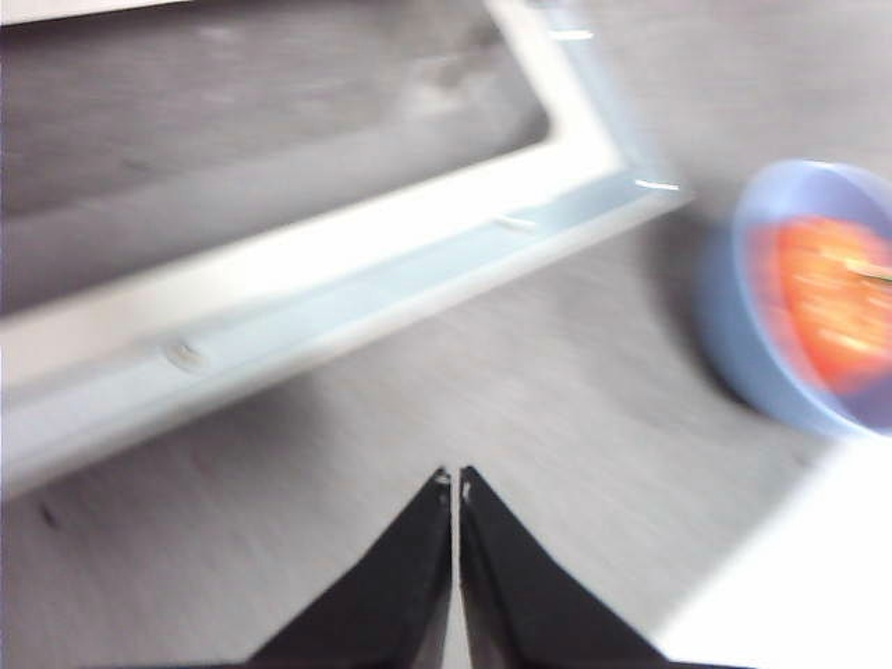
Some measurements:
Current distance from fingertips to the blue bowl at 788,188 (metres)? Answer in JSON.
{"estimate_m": 0.268}
